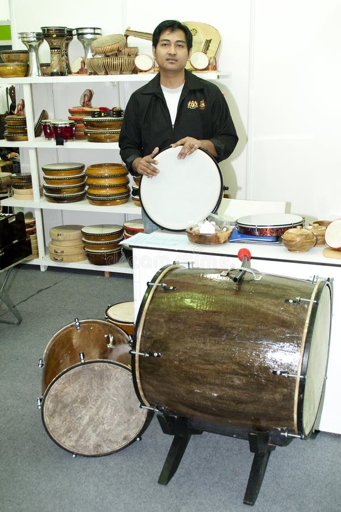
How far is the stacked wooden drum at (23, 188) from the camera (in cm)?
419.1
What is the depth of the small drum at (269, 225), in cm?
215.4
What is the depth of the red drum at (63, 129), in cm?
385.0
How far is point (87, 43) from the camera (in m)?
3.73
